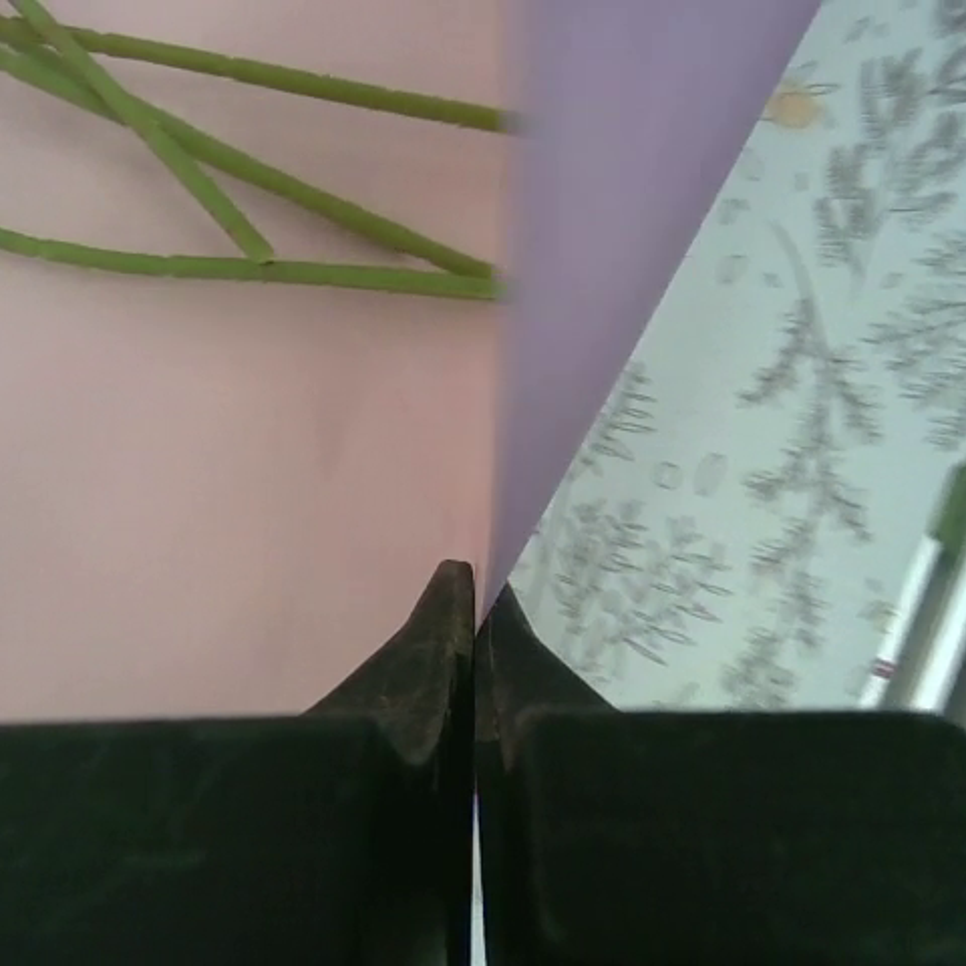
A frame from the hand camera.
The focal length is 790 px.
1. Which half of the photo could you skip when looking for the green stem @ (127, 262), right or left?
right
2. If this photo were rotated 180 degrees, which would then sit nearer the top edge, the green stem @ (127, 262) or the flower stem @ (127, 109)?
the green stem
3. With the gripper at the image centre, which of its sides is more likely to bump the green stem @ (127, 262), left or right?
left
